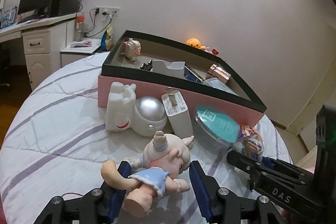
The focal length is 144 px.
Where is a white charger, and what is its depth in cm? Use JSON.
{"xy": [178, 116], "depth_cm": 14.7}
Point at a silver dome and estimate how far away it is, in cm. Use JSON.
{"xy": [150, 113], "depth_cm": 14.5}
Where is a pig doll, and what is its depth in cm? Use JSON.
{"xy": [157, 167], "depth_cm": 9.8}
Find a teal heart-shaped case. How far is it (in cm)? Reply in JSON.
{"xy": [217, 125], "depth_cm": 16.8}
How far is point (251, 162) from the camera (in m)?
0.14
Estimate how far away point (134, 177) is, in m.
0.08
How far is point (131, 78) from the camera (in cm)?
15.3
